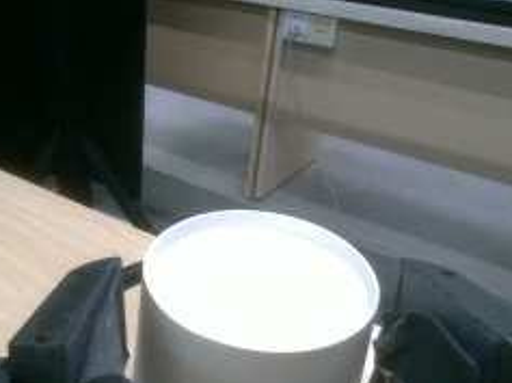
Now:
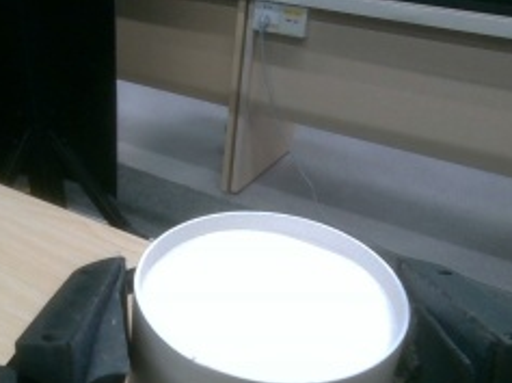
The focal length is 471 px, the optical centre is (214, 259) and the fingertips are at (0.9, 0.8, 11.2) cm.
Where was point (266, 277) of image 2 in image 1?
[258, 270]
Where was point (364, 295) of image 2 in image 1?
[343, 284]
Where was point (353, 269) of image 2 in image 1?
[337, 263]
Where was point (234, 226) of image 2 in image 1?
[235, 222]
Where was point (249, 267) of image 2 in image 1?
[244, 261]
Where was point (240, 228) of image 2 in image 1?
[241, 224]
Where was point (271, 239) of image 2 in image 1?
[266, 237]
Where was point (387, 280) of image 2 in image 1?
[364, 270]
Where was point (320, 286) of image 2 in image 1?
[306, 280]
